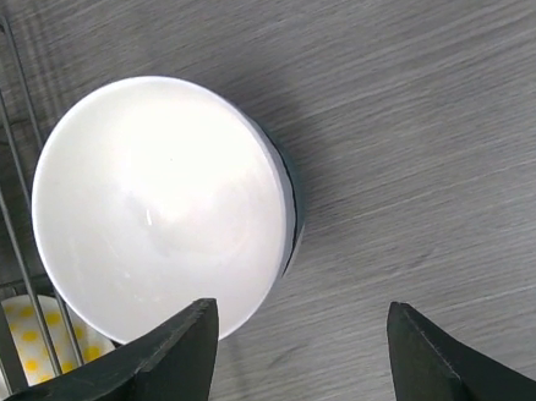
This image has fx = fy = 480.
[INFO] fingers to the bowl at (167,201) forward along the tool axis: 4 inches.
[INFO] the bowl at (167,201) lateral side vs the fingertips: Left.
